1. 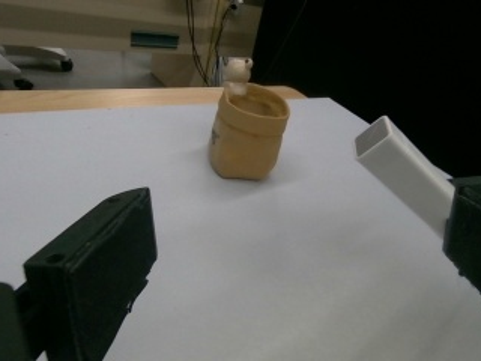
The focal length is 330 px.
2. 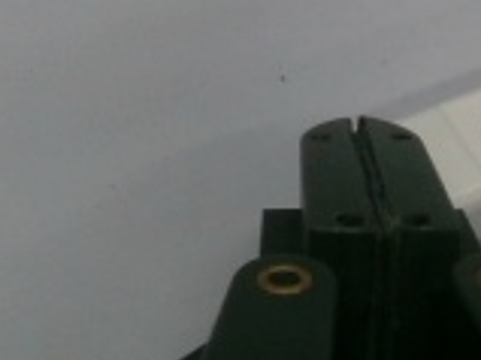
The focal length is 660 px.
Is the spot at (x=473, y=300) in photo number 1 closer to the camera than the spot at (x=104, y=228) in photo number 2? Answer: no
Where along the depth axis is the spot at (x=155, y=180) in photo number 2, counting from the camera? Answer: 12 centimeters
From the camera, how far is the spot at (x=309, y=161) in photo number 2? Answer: 9 centimeters
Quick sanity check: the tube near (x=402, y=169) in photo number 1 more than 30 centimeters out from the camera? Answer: no
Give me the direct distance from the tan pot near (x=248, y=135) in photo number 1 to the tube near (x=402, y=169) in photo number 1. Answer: 17 centimeters
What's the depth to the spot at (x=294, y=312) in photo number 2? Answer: 7 centimeters
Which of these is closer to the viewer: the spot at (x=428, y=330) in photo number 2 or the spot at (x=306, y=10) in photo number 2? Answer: the spot at (x=428, y=330) in photo number 2
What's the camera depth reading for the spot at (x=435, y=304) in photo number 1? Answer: 25 centimeters
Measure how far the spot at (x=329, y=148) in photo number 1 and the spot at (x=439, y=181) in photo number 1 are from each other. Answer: 30 centimeters
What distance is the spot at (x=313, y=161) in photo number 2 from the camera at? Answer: 9 centimeters
